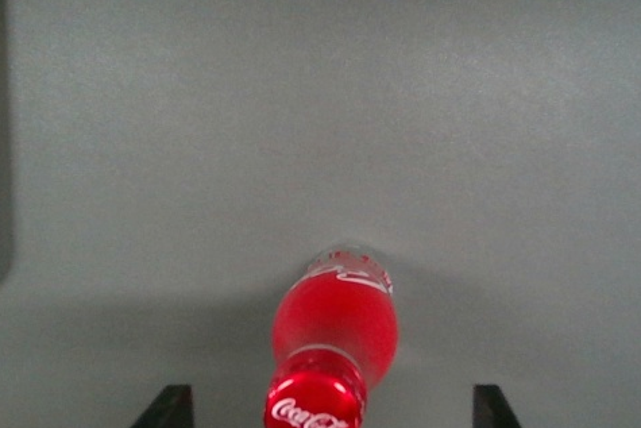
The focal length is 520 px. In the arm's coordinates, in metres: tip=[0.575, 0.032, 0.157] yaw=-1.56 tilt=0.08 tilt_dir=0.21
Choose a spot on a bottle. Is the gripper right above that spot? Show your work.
Bottle: pixel (333, 326)
Where the gripper would land: (327, 398)
Offset right in the picture: about -0.001 m
Offset up in the picture: about 0.011 m
Picture right, in the arm's axes = (cos(yaw), sin(yaw)) = (cos(-1.56), sin(-1.56)) = (0.011, -1.000)
Picture up, in the arm's axes = (-sin(yaw), cos(yaw)) = (1.000, 0.011)
Move = offset right * picture right + offset up * picture up = -0.001 * (0.011, -1.000) + 0.011 * (1.000, 0.011) = (0.011, 0.001) m
Target = tip + move = (0.575, 0.032) + (0.011, 0.001) = (0.586, 0.033) m
Length of the move = sqrt(0.011^2 + 0.001^2) = 0.011 m
Lined up (within 0.02 m)? 0.011 < 0.02, so yes
